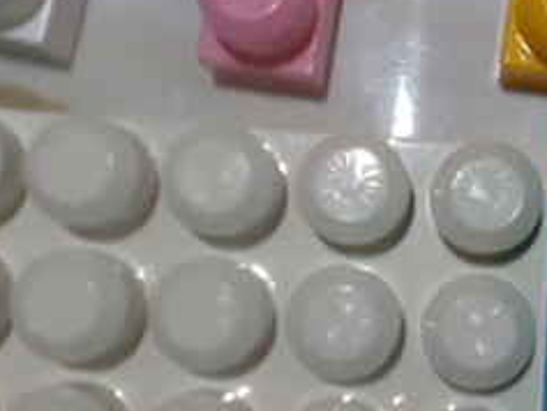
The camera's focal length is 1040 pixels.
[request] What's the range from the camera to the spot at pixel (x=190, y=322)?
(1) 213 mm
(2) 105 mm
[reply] 1
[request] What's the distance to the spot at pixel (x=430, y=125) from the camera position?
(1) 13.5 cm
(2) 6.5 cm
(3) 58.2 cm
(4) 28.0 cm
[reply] 4
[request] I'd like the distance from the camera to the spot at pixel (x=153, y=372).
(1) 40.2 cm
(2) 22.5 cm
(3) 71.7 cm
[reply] 2
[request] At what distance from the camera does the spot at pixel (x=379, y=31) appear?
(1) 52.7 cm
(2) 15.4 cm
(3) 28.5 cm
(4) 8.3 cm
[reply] 3
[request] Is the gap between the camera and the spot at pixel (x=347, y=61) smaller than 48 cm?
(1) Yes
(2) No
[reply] 1
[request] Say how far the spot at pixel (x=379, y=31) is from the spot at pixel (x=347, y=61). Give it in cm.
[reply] 1.2 cm
